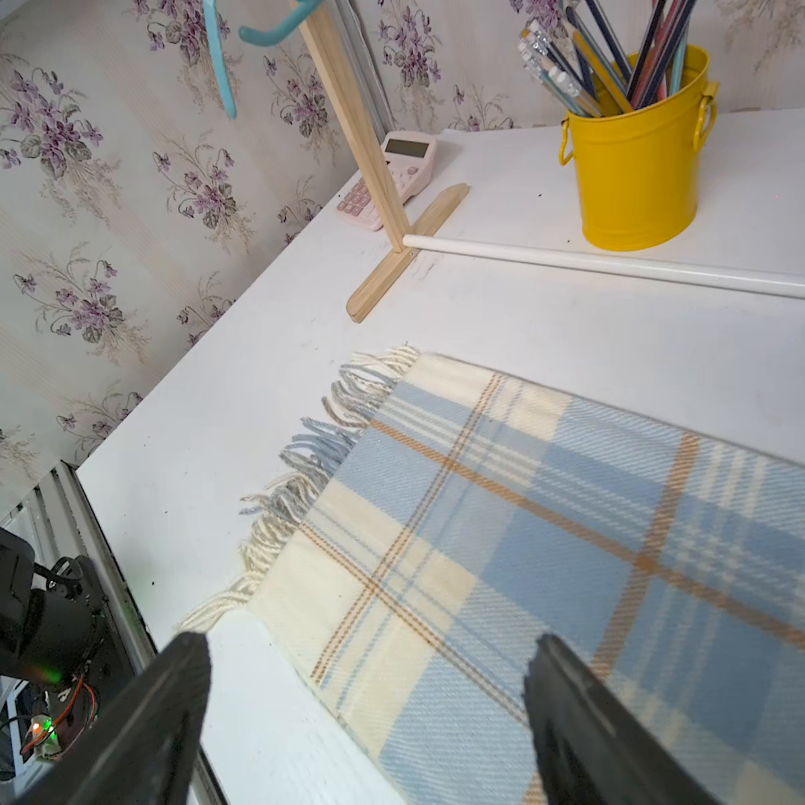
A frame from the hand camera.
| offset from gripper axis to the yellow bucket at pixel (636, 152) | right 209 mm / up 92 mm |
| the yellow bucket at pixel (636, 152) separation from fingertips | 397 mm |
